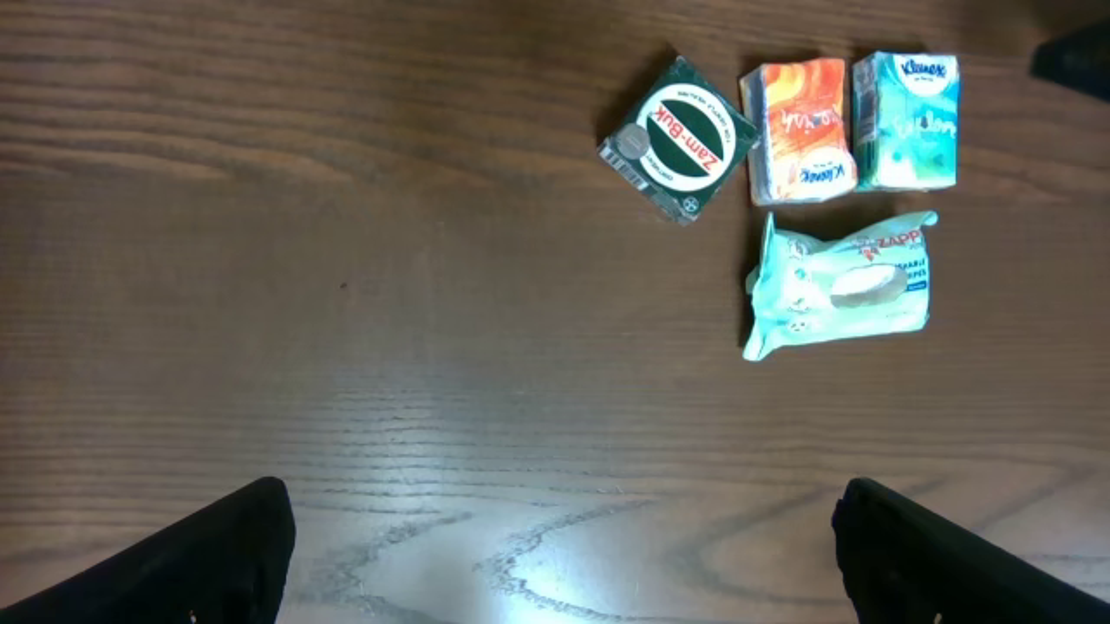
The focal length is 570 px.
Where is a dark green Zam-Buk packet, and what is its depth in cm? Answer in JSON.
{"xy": [684, 139], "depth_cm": 29.7}
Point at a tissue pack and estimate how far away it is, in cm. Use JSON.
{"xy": [904, 84], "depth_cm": 30.8}
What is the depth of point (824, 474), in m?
0.35
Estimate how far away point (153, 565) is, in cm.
6.8
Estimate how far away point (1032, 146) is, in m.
0.36
